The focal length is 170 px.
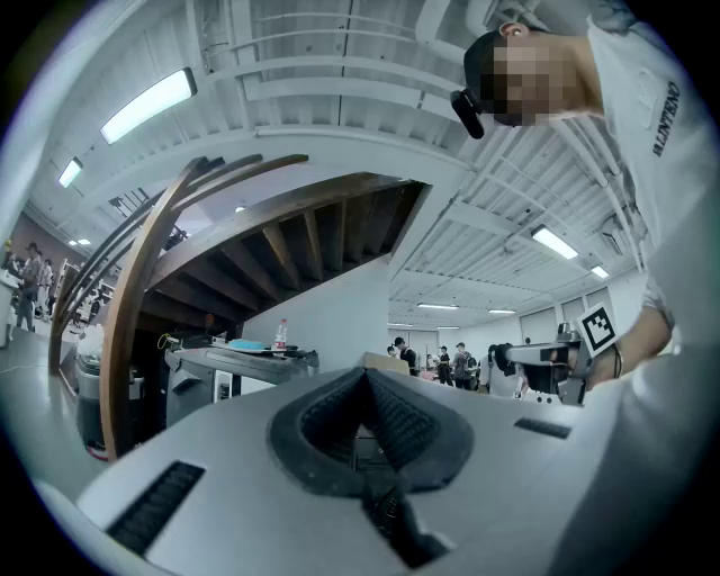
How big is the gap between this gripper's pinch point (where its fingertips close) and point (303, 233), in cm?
124.1

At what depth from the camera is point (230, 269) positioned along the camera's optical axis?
108.8 cm

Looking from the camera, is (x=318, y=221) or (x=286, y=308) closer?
(x=318, y=221)

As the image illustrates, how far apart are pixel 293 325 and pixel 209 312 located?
89.0cm

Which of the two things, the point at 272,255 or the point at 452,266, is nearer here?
the point at 272,255

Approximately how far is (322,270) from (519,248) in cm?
294.0

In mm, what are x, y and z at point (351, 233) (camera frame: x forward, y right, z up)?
(1644, -127, 531)

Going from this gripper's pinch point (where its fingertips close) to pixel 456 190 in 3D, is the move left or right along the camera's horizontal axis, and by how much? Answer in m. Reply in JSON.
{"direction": "right", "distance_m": 0.745}

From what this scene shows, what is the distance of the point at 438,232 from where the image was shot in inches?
81.10

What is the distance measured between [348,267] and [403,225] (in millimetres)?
856

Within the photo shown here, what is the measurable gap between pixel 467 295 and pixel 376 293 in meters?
2.992

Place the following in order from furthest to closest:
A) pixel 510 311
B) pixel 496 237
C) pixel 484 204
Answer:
1. pixel 510 311
2. pixel 496 237
3. pixel 484 204

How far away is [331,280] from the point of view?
211.8cm

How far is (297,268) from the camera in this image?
1.730m

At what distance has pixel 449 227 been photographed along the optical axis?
195.8cm

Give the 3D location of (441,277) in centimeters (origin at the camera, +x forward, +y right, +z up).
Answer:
(321.5, 154.3, 18.6)

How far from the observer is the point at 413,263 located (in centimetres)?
288.8

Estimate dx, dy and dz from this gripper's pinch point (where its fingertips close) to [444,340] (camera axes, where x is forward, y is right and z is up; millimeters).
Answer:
(5017, 2635, -1713)

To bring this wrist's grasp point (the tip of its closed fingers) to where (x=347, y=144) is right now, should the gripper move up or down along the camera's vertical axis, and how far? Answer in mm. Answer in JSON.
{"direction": "up", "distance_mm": 981}

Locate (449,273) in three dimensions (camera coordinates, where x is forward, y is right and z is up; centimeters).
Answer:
(314.1, 168.0, 25.1)

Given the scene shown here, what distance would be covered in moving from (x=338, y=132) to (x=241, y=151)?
28.46 inches

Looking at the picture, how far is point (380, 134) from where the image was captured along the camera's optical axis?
927 mm

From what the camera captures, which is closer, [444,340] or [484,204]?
[484,204]

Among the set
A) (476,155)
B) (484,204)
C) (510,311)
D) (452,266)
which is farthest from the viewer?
(510,311)

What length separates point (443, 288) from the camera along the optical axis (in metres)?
3.658

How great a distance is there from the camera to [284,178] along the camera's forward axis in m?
1.081

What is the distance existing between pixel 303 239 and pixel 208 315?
3.430ft
